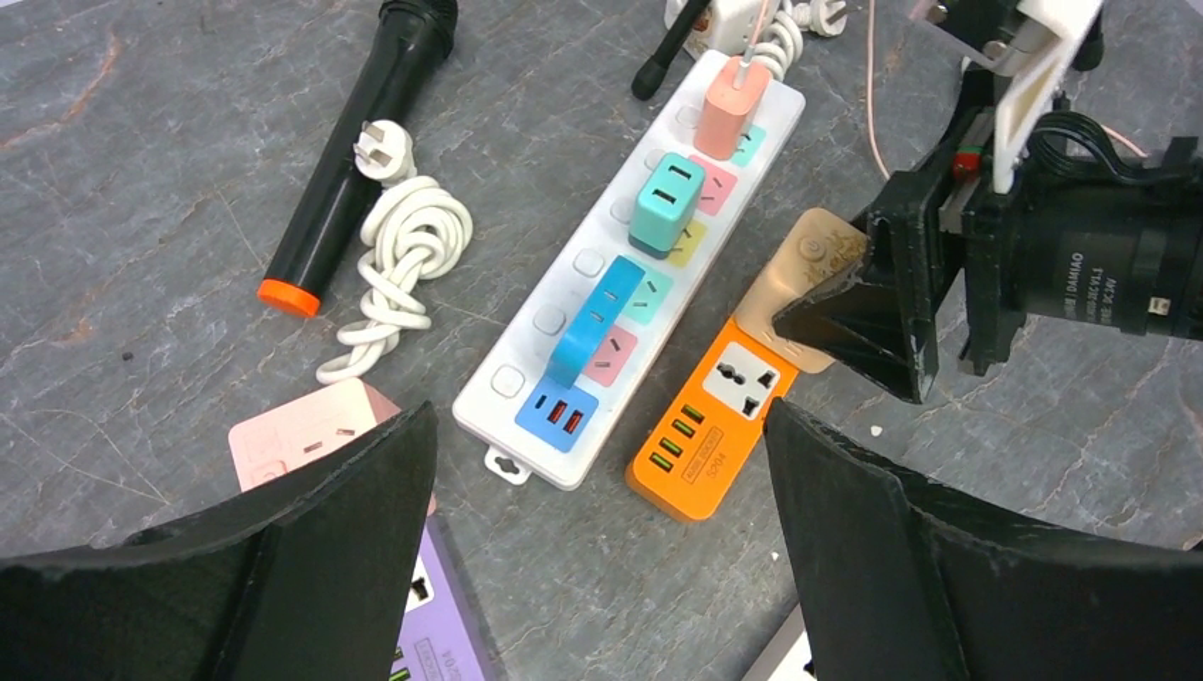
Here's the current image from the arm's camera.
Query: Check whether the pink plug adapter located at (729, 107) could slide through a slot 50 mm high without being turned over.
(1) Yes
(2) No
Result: (2)
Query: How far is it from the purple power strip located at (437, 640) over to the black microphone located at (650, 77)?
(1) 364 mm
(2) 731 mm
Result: (1)
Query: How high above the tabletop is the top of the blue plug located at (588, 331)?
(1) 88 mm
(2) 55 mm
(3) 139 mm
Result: (1)
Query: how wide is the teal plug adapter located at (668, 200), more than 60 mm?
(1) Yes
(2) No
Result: (2)
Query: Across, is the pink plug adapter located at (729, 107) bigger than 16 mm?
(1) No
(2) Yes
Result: (2)
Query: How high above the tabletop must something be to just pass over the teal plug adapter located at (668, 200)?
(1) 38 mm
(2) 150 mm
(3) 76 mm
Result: (3)
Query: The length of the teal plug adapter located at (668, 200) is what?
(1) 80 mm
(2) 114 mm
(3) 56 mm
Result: (3)
